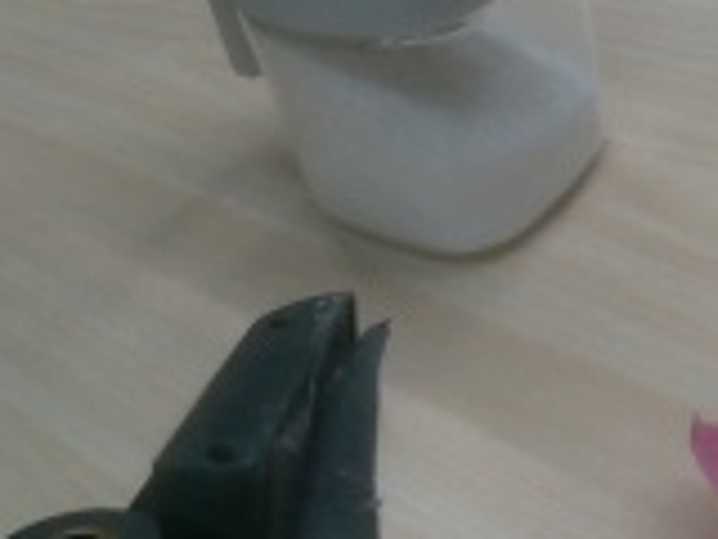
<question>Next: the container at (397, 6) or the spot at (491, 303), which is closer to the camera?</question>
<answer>container at (397, 6)</answer>
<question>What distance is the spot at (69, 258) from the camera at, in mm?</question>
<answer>302</answer>
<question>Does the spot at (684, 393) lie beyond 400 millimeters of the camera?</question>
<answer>nope</answer>
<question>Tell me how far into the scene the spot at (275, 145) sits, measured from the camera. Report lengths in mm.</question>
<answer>316</answer>
